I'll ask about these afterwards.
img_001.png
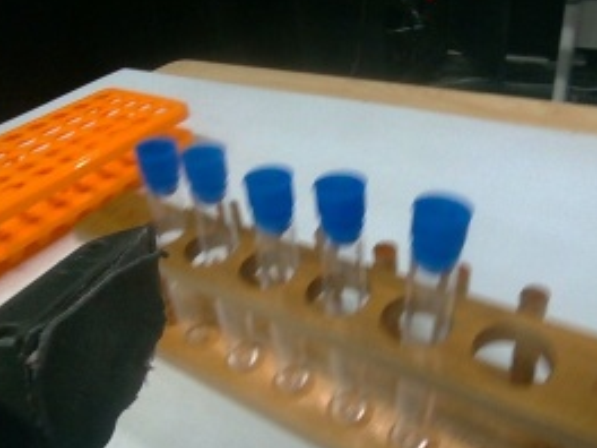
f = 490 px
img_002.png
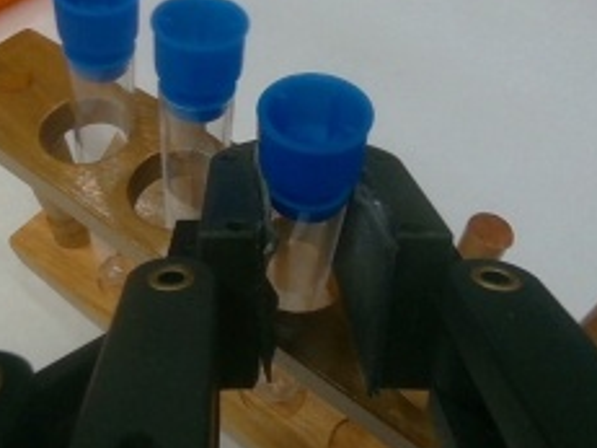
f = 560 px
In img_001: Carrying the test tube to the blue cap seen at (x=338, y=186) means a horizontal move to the left in the frame.
